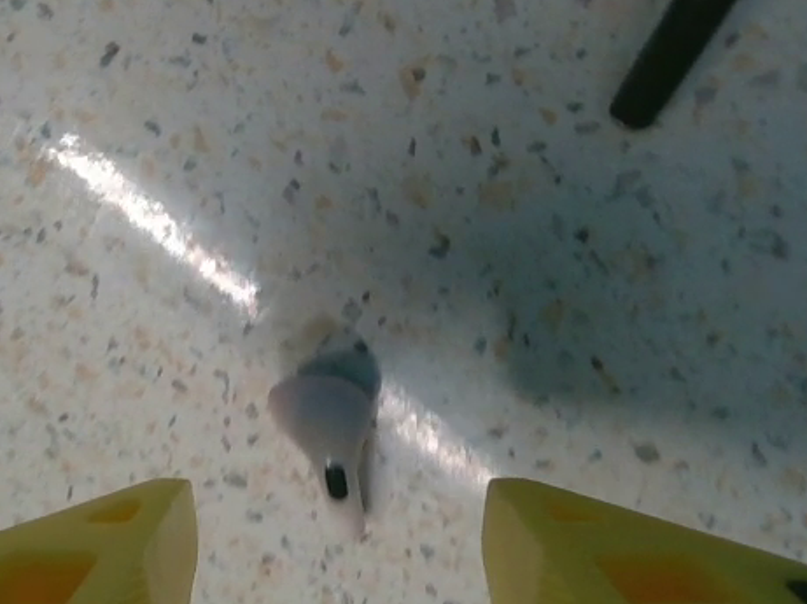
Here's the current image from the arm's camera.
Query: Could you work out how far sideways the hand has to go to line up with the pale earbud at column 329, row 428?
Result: 1mm to the left
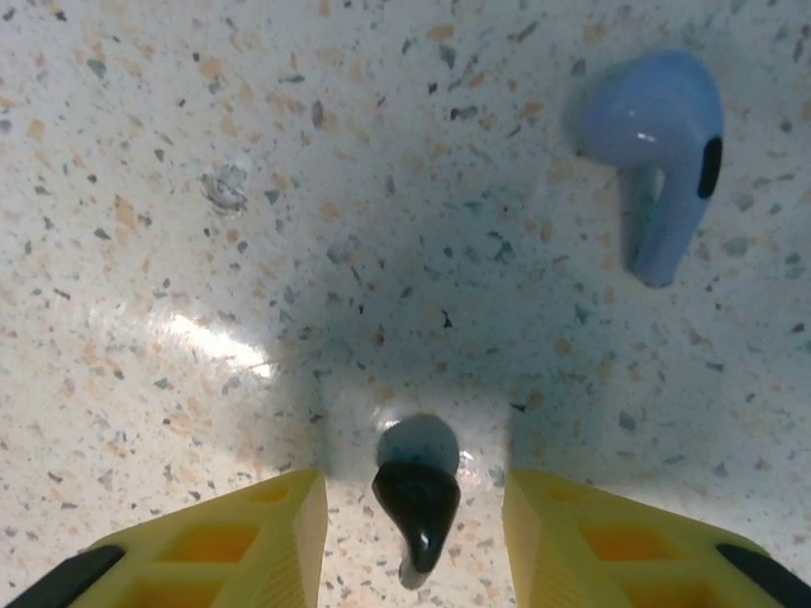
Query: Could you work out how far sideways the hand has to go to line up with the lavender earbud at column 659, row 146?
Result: 31mm to the right
